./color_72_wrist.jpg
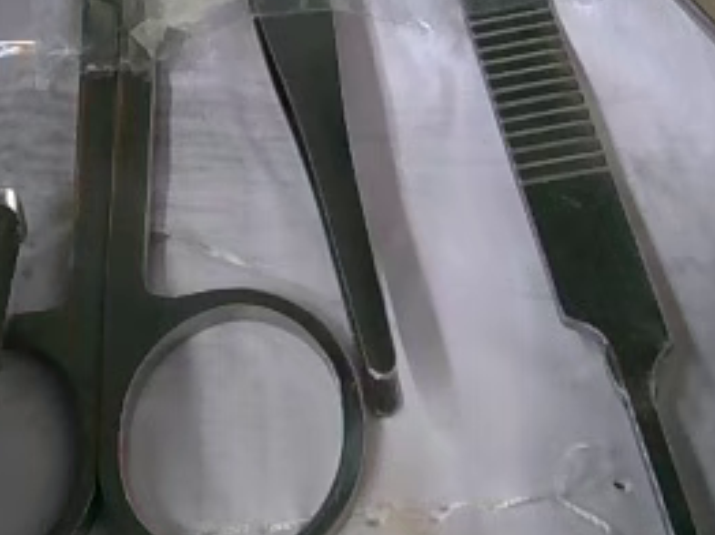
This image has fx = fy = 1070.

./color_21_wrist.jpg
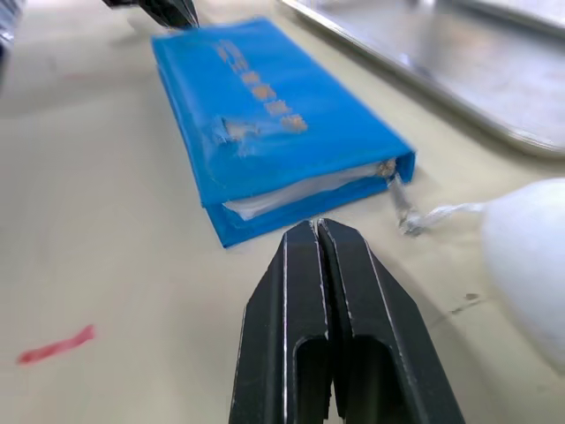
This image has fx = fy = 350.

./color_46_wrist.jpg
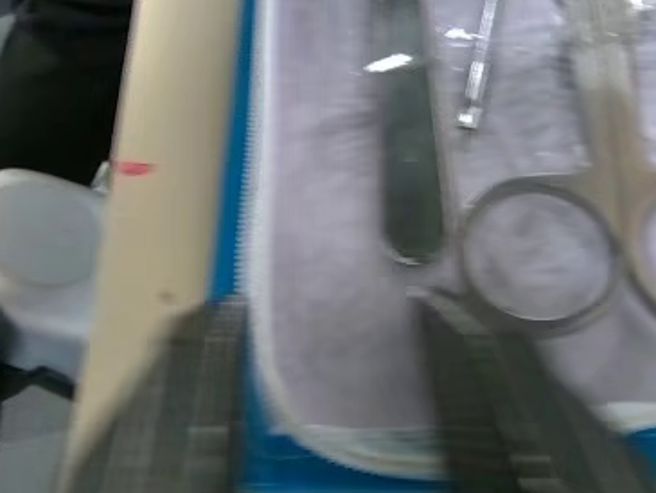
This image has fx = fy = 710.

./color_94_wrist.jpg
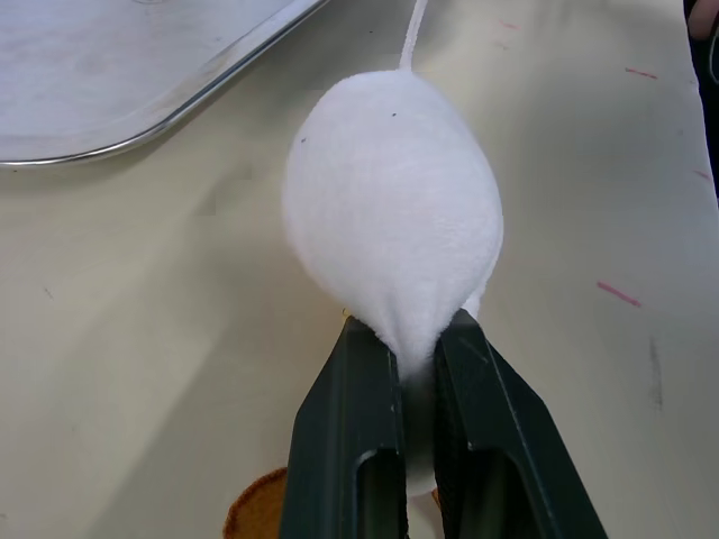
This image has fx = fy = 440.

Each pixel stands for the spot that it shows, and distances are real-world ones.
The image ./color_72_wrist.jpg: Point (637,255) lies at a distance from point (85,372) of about 5.1 centimeters.
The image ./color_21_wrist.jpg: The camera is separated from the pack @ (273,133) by 13.9 centimeters.
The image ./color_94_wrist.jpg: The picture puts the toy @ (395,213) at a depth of 7.7 centimeters.
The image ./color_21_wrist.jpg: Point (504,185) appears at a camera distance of 14.1 centimeters.
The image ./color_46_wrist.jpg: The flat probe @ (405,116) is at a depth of 13.0 centimeters.
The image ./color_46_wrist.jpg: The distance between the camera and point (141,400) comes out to 7.5 centimeters.
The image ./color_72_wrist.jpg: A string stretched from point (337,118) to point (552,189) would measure 2.2 centimeters.
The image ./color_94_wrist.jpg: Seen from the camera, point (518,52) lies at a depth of 25.8 centimeters.
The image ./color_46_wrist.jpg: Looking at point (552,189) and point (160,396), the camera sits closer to point (160,396).
